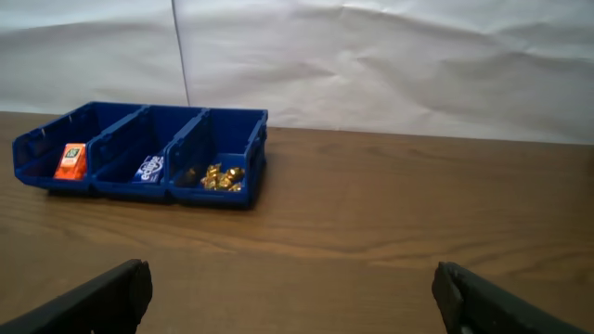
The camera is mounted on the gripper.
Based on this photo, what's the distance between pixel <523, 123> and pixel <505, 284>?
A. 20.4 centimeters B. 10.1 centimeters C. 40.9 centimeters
C
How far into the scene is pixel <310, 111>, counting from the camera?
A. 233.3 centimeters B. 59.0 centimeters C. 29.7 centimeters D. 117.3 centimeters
B
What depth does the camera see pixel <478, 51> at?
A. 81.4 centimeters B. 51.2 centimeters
B
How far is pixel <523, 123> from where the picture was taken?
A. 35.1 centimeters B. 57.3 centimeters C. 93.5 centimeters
B
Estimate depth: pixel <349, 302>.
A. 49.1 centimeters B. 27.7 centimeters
B
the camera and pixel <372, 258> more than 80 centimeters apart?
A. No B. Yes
A
